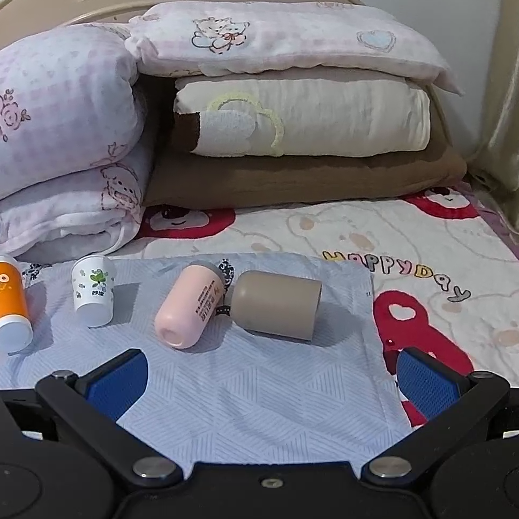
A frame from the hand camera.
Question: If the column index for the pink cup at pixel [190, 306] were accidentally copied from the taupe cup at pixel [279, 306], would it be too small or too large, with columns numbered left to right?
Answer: too large

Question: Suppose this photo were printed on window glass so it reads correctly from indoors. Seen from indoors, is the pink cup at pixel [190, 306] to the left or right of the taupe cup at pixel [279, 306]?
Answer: left

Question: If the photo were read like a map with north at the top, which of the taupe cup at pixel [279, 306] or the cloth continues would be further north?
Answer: the taupe cup

